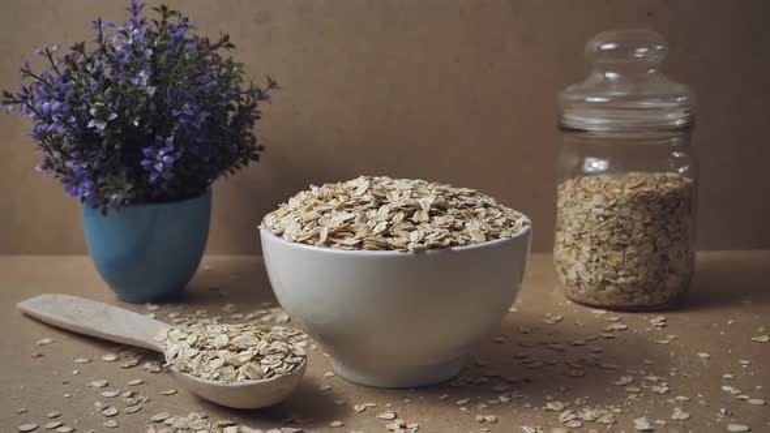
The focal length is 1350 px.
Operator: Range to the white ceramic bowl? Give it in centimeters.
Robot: The distance between the camera and the white ceramic bowl comes out to 63.4 cm.
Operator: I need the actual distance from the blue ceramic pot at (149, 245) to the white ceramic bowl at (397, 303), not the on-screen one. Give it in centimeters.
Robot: Straight-line distance, the blue ceramic pot at (149, 245) to the white ceramic bowl at (397, 303): 20.5 cm.
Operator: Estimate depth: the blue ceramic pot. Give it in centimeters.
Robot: From the viewpoint of this photo, the blue ceramic pot is 78.0 cm away.
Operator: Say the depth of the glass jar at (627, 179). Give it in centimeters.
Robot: Judging by eye, the glass jar at (627, 179) is 77.4 cm from the camera.
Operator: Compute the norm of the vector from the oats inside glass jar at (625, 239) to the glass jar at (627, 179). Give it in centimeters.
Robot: Straight-line distance, the oats inside glass jar at (625, 239) to the glass jar at (627, 179): 3.8 cm.
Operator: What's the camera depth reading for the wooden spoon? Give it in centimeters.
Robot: From the lens, the wooden spoon is about 70.8 cm away.
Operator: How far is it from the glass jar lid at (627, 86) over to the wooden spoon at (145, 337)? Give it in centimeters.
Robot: The glass jar lid at (627, 86) and the wooden spoon at (145, 337) are 30.9 cm apart.
